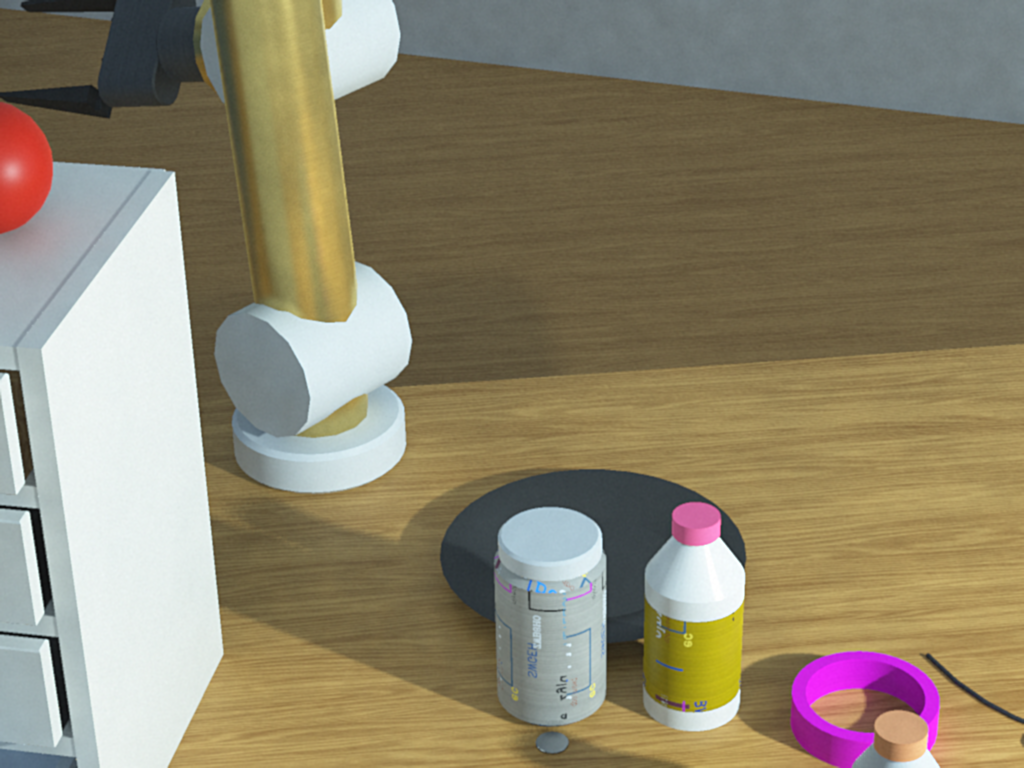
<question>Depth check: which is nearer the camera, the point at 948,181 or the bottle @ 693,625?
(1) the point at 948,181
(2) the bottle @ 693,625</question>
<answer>(2)</answer>
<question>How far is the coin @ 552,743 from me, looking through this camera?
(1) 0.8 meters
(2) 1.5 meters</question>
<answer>(2)</answer>
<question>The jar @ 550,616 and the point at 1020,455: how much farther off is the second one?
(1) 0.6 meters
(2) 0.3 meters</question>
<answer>(2)</answer>
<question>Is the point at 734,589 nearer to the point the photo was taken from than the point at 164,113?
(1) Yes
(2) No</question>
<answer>(1)</answer>
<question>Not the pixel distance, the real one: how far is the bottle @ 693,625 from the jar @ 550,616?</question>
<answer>0.1 meters</answer>
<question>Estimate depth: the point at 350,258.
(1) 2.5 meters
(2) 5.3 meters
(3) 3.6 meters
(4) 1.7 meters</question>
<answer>(4)</answer>
